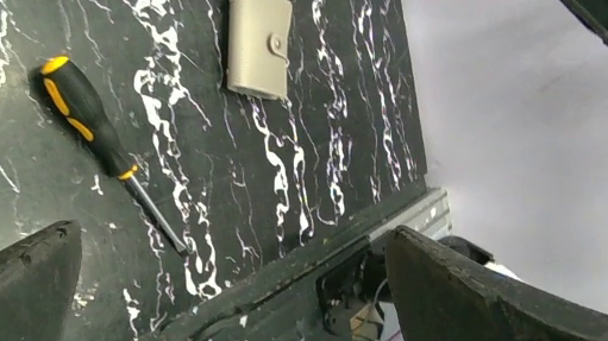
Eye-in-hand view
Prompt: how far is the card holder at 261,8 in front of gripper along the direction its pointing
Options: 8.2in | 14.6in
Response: 14.6in

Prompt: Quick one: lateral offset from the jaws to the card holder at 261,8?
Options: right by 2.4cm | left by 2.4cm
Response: right by 2.4cm

